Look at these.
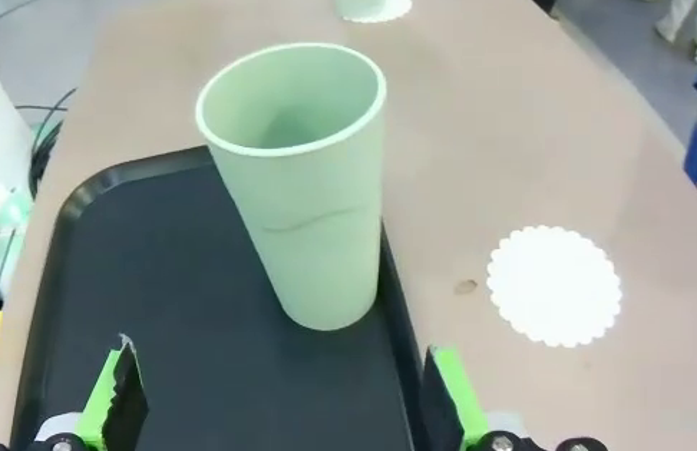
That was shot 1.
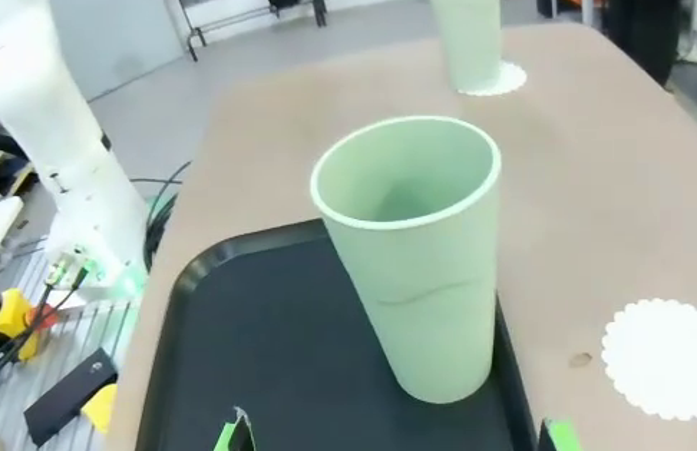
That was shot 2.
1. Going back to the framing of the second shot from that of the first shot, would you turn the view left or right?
left
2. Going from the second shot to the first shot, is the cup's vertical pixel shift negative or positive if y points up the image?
positive
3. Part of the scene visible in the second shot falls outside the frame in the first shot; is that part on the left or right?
left
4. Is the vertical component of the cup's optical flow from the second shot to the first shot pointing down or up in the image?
up
